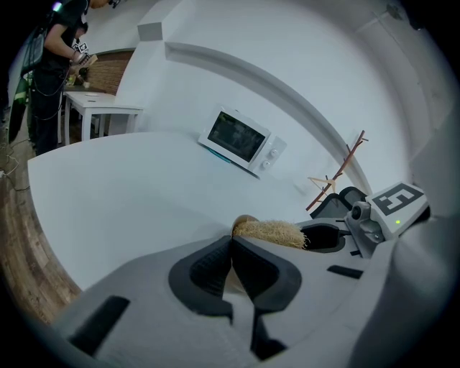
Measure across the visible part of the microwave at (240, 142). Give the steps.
Actual size ≈ 23.6 cm
Edge pixels: (230, 160), (253, 121)
Size in the image = √((253 - 230)² + (160 - 121)²) = 45 px
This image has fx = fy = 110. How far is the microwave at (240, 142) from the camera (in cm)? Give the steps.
Distance = focal length × actual size / size in the image = 110 × 23.6 / 45 = 57.7 cm
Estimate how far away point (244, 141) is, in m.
0.54
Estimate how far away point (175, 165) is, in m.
0.29
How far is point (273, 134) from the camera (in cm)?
49.8
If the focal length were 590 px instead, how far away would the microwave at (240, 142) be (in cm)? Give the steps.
Distance = focal length × actual size / size in the image = 590 × 23.6 / 45 = 309.4 cm
